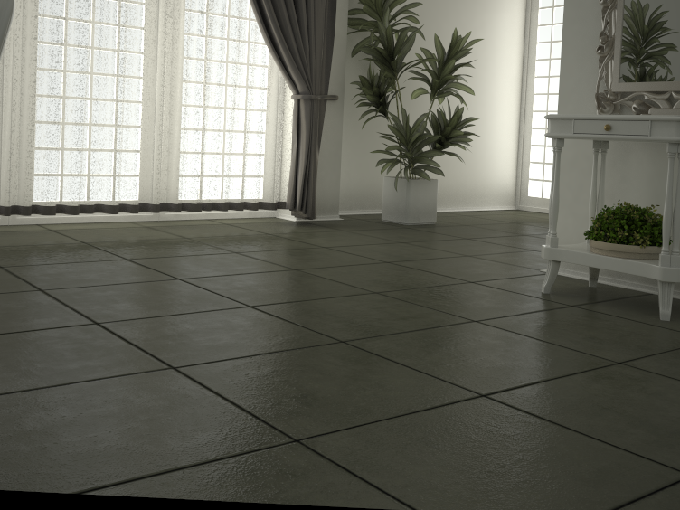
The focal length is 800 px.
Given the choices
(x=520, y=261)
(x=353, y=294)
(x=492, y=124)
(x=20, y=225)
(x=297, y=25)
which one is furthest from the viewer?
(x=492, y=124)

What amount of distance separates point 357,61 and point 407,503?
216 inches

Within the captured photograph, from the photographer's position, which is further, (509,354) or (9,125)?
(9,125)

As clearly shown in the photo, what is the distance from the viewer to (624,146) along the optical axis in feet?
12.4

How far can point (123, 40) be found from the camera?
4986mm

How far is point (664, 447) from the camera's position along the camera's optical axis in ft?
5.97

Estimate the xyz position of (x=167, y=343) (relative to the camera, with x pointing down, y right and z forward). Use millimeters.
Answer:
(269, -530, 2521)

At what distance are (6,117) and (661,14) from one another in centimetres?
365

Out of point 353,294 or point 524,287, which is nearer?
point 353,294

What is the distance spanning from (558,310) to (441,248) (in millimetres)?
1734

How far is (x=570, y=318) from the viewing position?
3094 mm

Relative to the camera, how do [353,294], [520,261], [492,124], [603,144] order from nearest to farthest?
[353,294] → [603,144] → [520,261] → [492,124]

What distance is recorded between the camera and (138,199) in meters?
5.22

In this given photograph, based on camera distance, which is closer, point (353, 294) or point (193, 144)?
point (353, 294)

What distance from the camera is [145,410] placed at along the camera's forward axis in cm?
193

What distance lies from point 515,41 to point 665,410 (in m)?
6.24

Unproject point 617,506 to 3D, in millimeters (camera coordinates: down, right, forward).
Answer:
(466, 516, 1519)

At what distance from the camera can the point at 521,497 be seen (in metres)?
1.54

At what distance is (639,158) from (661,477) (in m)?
2.38

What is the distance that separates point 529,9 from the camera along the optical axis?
25.3ft

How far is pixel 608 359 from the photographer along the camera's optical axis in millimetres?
2531

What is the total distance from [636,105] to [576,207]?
0.63 meters

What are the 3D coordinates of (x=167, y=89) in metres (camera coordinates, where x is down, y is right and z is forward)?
(-1.10, -1.15, 5.30)
